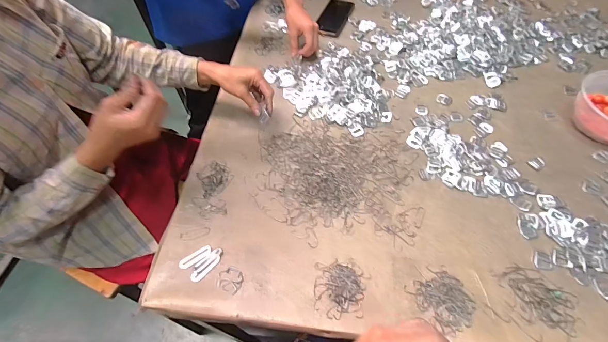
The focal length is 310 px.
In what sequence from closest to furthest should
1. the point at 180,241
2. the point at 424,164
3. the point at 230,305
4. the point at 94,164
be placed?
the point at 94,164 → the point at 230,305 → the point at 180,241 → the point at 424,164

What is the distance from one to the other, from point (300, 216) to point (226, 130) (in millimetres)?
260

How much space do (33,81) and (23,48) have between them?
48mm

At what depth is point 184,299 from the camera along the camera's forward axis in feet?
1.602

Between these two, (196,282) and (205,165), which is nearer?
(196,282)

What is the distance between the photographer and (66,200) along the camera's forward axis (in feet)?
1.515

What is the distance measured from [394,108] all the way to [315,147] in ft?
0.687

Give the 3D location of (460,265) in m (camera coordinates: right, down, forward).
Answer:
(0.253, 0.153, 0.505)

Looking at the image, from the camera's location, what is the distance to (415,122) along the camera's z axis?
670 millimetres

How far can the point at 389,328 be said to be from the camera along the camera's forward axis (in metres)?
0.274

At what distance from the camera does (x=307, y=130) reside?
0.672 meters

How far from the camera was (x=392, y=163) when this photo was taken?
0.618 metres

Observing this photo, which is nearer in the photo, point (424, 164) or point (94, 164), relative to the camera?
point (94, 164)

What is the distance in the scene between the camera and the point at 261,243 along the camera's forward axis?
535mm

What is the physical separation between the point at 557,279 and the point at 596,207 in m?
0.176

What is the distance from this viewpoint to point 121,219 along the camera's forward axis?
1.992 feet

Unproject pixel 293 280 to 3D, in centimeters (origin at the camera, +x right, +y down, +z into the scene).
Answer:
(-1.6, 17.5, 49.9)

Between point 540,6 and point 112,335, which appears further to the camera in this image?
point 112,335

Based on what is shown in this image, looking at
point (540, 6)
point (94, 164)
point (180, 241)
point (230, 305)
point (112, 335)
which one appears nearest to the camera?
point (94, 164)

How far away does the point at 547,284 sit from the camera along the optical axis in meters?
0.478

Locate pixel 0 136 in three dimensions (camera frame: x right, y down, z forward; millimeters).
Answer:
(-395, -45, 406)

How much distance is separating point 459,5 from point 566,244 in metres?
0.683

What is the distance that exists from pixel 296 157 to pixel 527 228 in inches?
16.83
